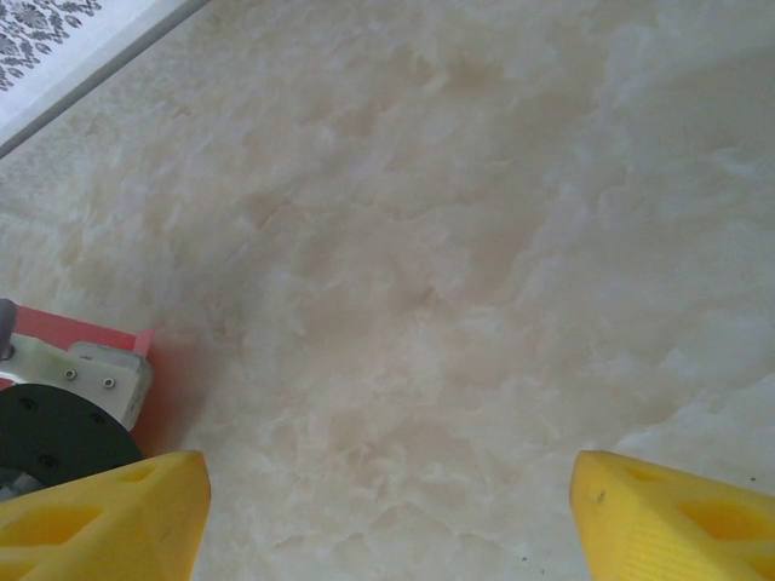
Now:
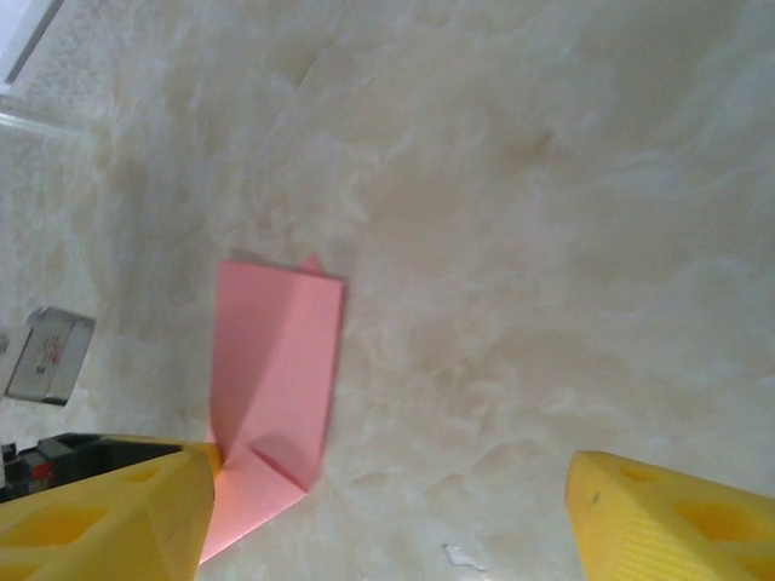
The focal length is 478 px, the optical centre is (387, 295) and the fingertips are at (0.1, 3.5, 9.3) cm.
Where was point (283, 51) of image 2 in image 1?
[250, 201]
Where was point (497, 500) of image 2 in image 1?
[386, 551]
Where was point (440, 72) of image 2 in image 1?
[364, 236]
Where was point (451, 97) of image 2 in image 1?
[370, 254]
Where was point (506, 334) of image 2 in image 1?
[399, 423]
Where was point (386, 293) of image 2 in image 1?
[315, 390]
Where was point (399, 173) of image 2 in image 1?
[330, 302]
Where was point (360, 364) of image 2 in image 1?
[290, 446]
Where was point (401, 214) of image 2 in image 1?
[330, 332]
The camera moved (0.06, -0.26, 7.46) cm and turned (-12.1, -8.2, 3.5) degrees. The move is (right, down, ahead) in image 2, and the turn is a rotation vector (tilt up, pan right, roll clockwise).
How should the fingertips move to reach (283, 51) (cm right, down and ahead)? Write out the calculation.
In image 1: (250, 201)
Lens distortion: small
Corrected for the turn = (250, 201) rotated by (12.1, 8.2, -3.5) degrees = (307, 102)
Shift in y = 102 - 51 = 51 px
Pixels from centre = 102 - 295 = -193 px
Depth = (focal length × move down - pixels from centre × move ahead) / shift = (478 × (-0.26) - (-193) × 7.46) / 51 = (-124.28 - (-1439.78)) / 51 = 1315.5 / 51 = 25.8 cm
Right of the camera ≈ -5.7 cm
Down from the camera ≈ -13.3 cm
From the fingertips = (right, down, depth) - fingertips = (-5.7, -13.3, 25.8) - (0.1, 3.5, 9.3) = (-5.8, -16.8, 16.5) cm
Would the fingertips close on that exact spot? no
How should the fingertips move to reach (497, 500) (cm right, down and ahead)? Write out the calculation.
In image 1: (386, 551)
Lens distortion: small
Corrected for the turn = (386, 551) rotated by (12.1, 8.2, -3.5) degrees = (464, 432)
Shift in y = 432 - 500 = -68 px
Pixels from centre = 432 - 295 = 137 px
Depth = (focal length × move down - pixels from centre × move ahead) / shift = (478 × (-0.26) - 137 × 7.46) / (-68) = (-124.28 - 1022.02) / (-68) = -1146.3 / (-68) = 16.9 cm
Right of the camera = (x - centre x) × depth / focal length = (497 - 387) × 16.9 / 478 = 3.9 cm
Down from the camera = (y - centre y) × depth / focal length = (500 - 295) × 16.9 / 478 = 7.2 cm
From the fingertips = (right, down, depth) - fingertips = (3.9, 7.2, 16.9) - (0.1, 3.5, 9.3) = (3.8, 3.7, 7.6) cm
Would the fingertips close on that exact spot? no
